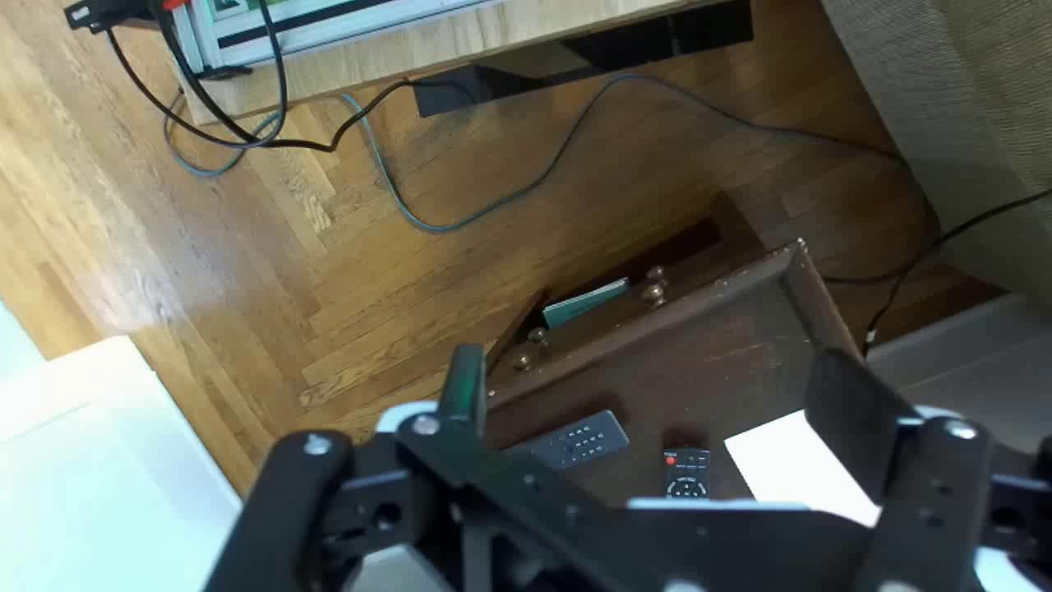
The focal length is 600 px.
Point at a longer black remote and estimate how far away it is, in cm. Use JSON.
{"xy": [685, 461], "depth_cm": 62.8}
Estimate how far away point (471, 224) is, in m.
1.339
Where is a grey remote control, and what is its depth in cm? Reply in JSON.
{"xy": [589, 438], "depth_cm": 64.6}
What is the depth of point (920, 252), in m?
1.123
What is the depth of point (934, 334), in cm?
110.9
